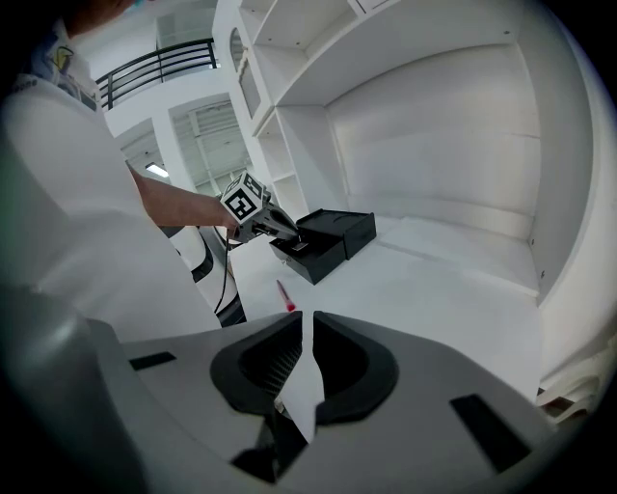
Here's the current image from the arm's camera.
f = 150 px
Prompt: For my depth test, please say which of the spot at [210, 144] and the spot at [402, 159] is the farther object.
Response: The spot at [210, 144].

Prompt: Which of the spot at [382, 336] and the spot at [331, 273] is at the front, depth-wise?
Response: The spot at [382, 336].

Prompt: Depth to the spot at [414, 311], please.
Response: Roughly 20.3 centimetres.

